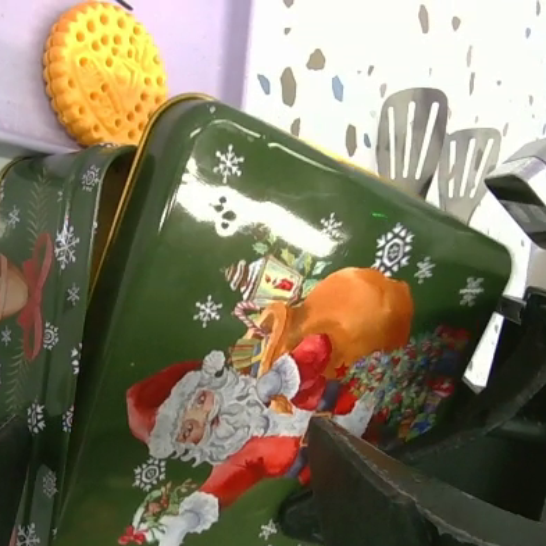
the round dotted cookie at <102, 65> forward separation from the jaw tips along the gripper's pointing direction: 0.106 m
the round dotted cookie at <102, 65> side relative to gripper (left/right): left
